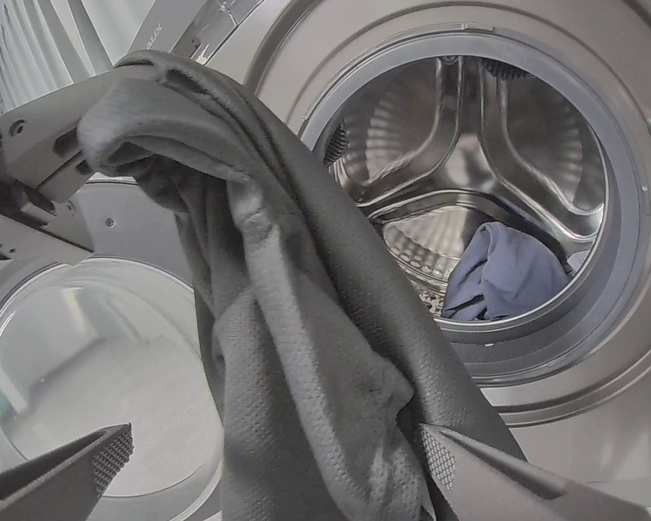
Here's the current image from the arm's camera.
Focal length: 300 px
Would the spot at pixel (352, 468) be more than 15 centimetres from the camera in this shot? No.
Camera distance of the spot at pixel (279, 74) in centimetres? Number only. 25.4
Depth reading at the spot at pixel (349, 40) in centimetres? Number only. 21.6
Between the spot at pixel (349, 40) and the spot at pixel (279, 74), what's the distance in centimetres? Number only. 7.3
What's the 3D distance the spot at pixel (158, 416) to the spot at pixel (69, 155) in centimetres? Number only. 30.7
